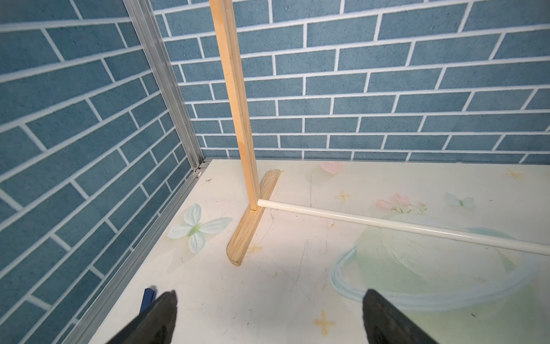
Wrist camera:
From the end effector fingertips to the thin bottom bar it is 37 cm.
